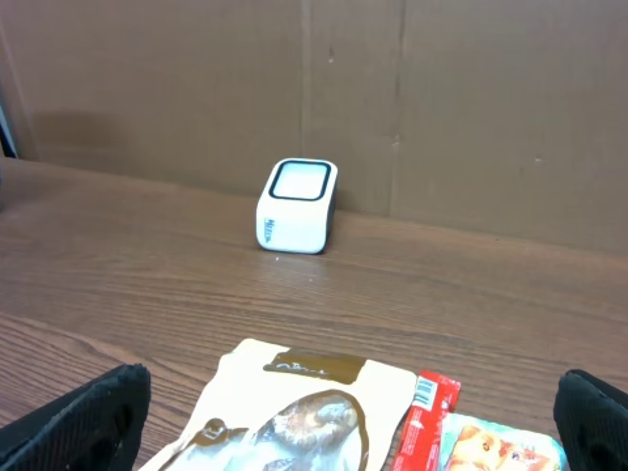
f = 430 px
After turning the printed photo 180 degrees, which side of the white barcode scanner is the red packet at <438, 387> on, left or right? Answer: left
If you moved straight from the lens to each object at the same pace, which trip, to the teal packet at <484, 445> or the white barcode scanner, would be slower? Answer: the white barcode scanner
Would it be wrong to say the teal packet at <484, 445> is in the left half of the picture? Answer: yes
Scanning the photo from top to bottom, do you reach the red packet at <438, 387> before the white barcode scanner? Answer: no
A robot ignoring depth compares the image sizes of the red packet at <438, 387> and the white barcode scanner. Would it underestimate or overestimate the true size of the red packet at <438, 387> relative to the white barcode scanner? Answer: overestimate
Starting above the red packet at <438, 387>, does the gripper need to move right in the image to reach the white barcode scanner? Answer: no
